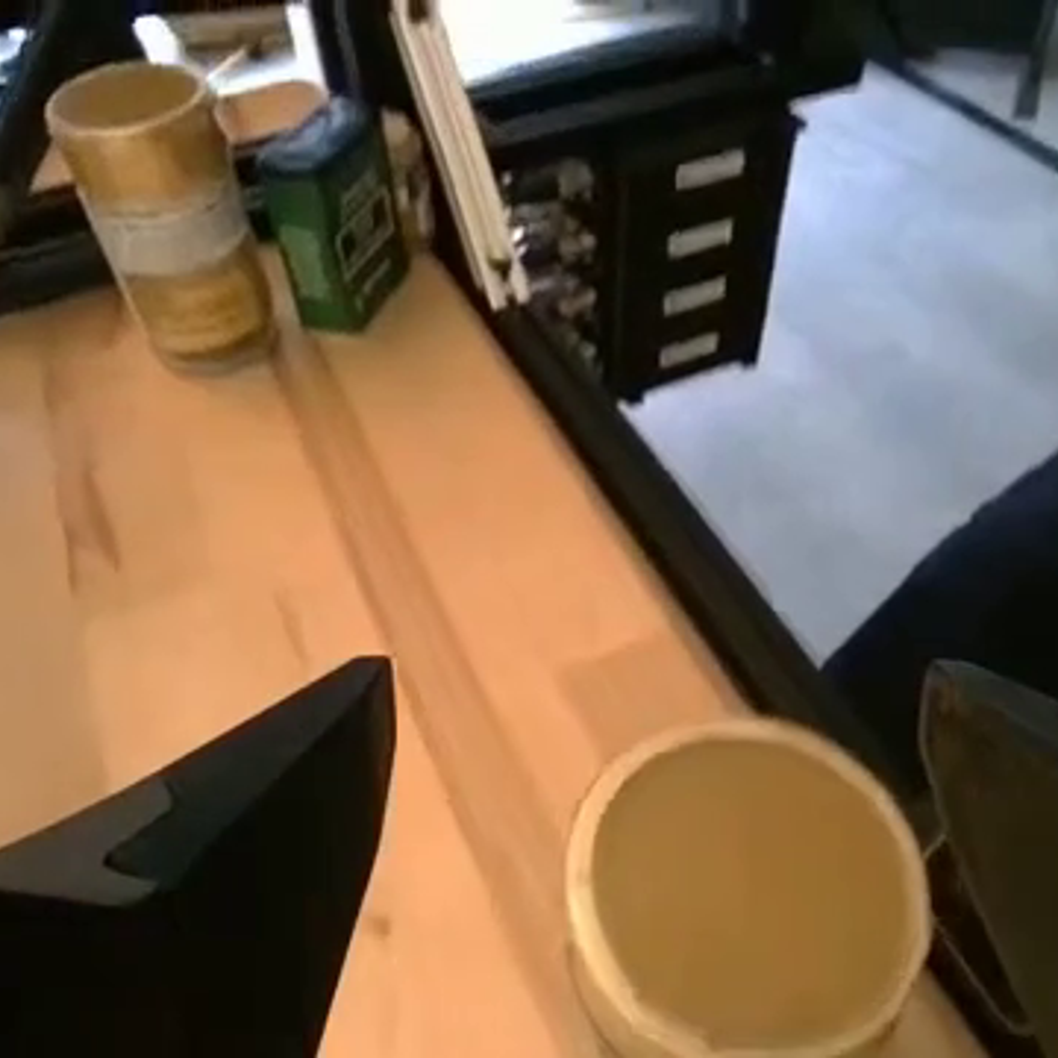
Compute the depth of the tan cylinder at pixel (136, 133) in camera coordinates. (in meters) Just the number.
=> 0.34
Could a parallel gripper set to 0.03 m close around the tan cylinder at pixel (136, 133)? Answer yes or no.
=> no
